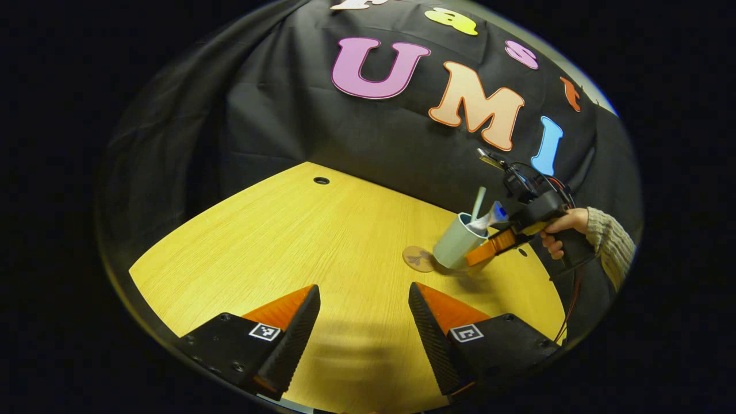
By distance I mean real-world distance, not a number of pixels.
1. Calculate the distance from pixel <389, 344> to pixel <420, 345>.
5.0 cm.
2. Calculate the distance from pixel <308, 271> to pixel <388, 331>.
16.6 cm.
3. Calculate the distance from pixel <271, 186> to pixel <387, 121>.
41.5 cm.
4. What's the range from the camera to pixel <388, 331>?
21.4 cm.
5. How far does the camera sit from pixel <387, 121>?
52.1 cm.
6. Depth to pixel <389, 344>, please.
19.4 cm.
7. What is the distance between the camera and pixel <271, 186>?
45.8 cm.
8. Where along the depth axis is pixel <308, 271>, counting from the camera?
27.3 cm.
